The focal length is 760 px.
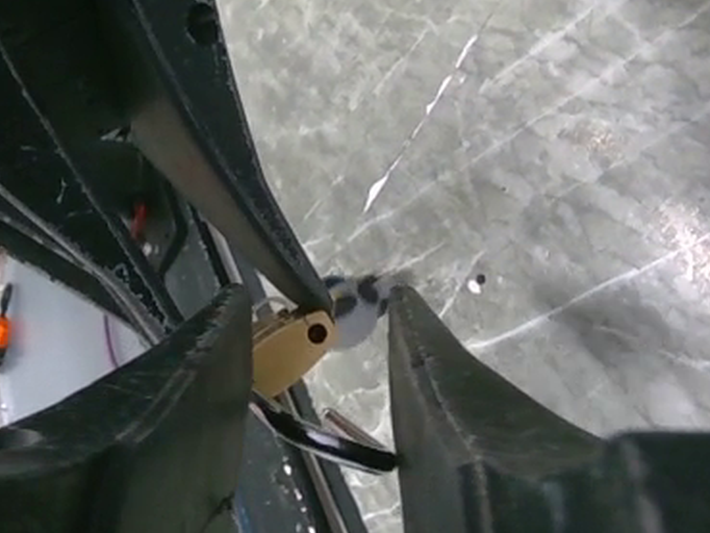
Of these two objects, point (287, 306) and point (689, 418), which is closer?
point (287, 306)

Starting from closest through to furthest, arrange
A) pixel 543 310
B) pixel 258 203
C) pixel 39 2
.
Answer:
pixel 39 2, pixel 258 203, pixel 543 310

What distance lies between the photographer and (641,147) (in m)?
0.274

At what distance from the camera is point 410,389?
0.097m

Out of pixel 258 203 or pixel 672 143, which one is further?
pixel 672 143

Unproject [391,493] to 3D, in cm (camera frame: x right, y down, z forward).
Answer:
(1.7, 10.9, 37.3)

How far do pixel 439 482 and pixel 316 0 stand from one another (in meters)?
0.430

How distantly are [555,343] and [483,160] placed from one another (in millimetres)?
88

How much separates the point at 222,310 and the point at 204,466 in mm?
33

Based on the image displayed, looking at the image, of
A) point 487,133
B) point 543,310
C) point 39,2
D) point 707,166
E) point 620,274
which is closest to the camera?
point 39,2

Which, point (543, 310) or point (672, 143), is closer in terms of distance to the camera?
point (672, 143)

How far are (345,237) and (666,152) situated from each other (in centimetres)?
19.1

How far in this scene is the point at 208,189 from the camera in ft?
0.579

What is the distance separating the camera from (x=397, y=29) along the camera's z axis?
392 millimetres

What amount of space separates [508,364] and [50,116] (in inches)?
8.88

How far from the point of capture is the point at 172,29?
149 millimetres

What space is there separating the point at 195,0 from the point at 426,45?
0.239 metres

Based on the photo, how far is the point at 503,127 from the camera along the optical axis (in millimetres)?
328

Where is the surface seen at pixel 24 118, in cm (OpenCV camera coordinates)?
(-6.2, -2.8, 13.9)

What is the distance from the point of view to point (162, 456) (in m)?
0.079

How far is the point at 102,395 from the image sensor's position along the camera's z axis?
0.092 metres

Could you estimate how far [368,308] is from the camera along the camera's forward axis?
196mm

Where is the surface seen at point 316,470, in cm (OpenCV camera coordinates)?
(-2.2, 11.3, 43.0)
